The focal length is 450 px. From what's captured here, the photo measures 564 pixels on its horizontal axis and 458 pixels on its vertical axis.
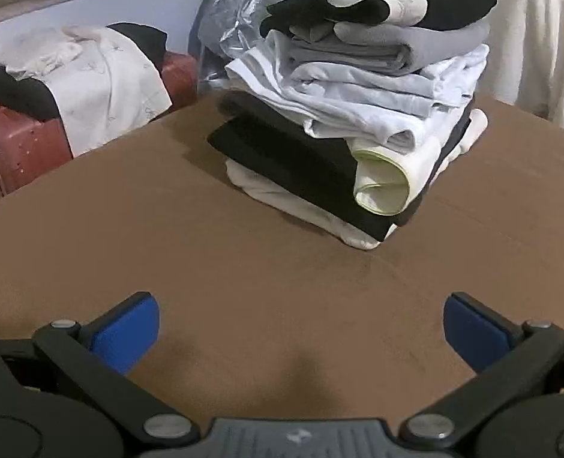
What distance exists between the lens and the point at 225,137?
1.940 ft

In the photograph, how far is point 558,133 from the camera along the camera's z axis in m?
0.845

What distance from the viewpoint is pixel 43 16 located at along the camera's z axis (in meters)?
0.757

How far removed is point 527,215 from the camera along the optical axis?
608 millimetres

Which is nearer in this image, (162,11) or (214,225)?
(214,225)

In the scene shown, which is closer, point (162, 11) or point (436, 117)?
point (436, 117)

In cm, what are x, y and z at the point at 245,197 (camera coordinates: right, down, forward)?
(-4.9, -4.2, 59.4)

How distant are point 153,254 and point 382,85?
31.5 cm

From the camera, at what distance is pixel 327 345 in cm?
43.7

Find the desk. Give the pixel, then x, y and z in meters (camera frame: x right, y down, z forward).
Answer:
(291, 278), at (0.010, 0.055, 0.499)

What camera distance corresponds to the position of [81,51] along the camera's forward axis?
0.690m

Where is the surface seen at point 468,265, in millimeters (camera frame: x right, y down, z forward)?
(233, 47, 527)

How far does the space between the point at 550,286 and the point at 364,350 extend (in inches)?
10.75

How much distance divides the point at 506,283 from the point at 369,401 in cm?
24.6

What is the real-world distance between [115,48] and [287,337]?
1.930 ft

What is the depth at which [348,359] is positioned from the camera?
0.425 metres

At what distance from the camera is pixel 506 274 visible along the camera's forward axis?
515 millimetres

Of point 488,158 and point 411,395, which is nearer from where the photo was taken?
point 411,395
